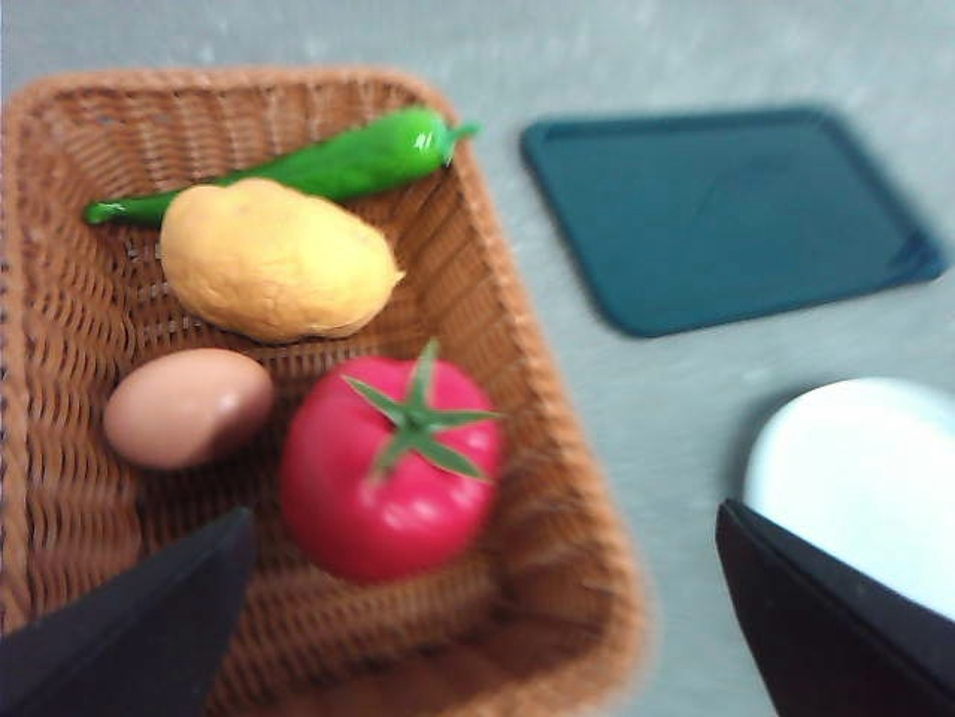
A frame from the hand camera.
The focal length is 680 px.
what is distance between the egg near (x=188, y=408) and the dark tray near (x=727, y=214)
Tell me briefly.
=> Close to 344mm.
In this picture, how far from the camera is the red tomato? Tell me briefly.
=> Close to 220mm.
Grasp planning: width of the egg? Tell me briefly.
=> About 42mm across.
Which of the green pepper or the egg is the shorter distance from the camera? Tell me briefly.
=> The egg, I think.
